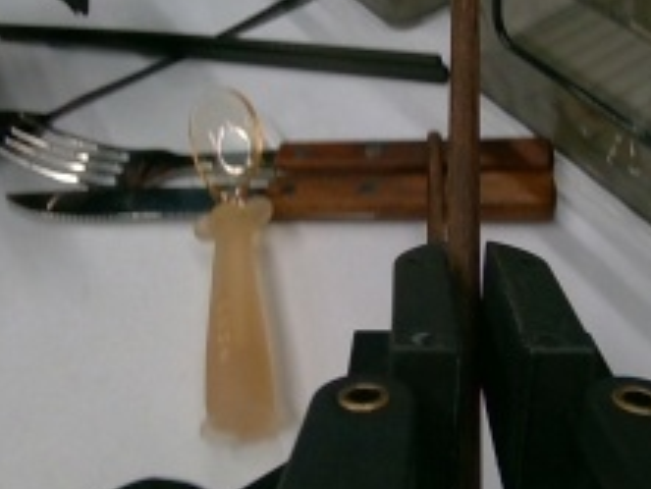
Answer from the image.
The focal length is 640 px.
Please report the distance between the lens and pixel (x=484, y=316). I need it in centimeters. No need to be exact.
The depth is 9 cm.
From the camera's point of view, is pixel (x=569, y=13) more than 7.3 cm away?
Yes
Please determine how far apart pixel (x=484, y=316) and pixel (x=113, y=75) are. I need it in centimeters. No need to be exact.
Around 27 cm.
